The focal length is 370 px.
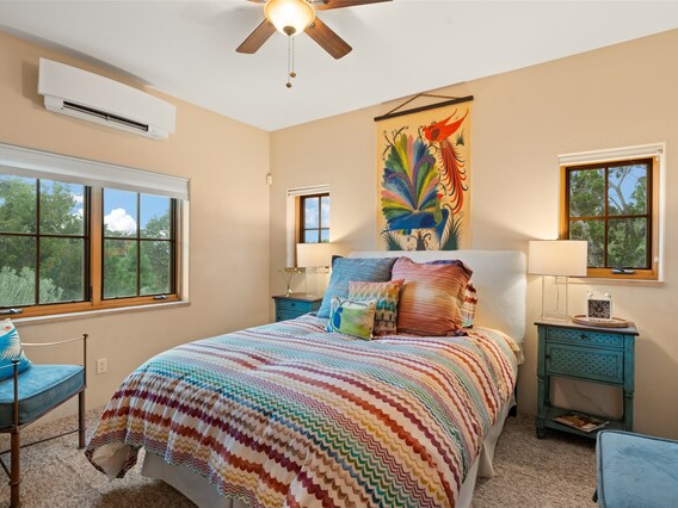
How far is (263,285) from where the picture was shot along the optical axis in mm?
4292

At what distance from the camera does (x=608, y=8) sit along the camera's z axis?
2.17 m

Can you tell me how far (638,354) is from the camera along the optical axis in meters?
2.45

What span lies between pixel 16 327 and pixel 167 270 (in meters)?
1.22

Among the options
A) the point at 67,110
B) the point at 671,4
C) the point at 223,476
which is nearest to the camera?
the point at 223,476

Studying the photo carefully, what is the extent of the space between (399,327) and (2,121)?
2.87m

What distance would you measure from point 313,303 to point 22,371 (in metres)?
2.08

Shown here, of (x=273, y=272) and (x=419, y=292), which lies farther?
(x=273, y=272)

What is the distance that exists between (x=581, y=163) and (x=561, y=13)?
1004mm

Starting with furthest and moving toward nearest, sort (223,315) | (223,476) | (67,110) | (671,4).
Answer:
(223,315) → (67,110) → (671,4) → (223,476)

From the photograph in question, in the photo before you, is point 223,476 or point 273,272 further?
point 273,272

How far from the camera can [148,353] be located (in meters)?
3.22

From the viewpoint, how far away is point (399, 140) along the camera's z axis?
134 inches

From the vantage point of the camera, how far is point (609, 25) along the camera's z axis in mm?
2327

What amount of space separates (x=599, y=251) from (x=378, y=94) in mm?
2163

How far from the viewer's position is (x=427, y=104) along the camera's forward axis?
3269 millimetres

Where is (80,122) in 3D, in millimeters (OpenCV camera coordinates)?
(-1899, -969, 2760)

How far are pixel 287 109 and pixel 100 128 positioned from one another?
5.27ft

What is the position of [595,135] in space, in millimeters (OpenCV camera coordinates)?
(1774, -823, 2592)

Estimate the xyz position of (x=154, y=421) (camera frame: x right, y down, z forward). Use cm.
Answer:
(-79, 72, 160)

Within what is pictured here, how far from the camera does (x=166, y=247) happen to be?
351 centimetres

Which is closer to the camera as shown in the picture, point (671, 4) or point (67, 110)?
point (671, 4)

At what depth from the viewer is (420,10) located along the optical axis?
7.18 feet
